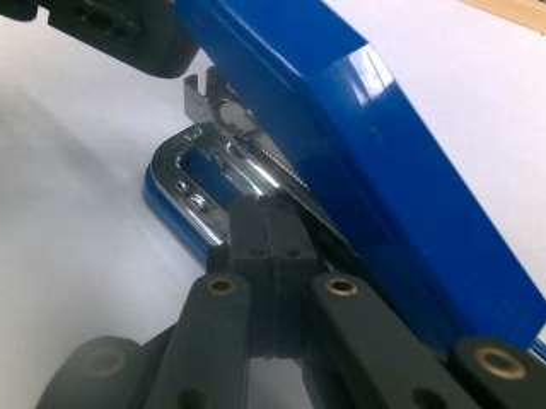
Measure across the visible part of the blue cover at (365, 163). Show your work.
Actual size ~ 2.6 cm
Edge pixels: (319, 198), (421, 122)
Apparent size = sqrt((421 - 319)**2 + (198 - 122)**2) = 127 px
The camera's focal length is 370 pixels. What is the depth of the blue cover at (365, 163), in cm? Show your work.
Depth = focal length * actual size / apparent size = 370 * 2.6 / 127 = 7.6 cm
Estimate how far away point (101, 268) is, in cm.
12.1
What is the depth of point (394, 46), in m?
0.20
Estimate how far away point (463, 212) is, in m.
0.08
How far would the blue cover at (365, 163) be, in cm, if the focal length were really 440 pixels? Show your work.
Depth = focal length * actual size / apparent size = 440 * 2.6 / 127 = 9.0 cm
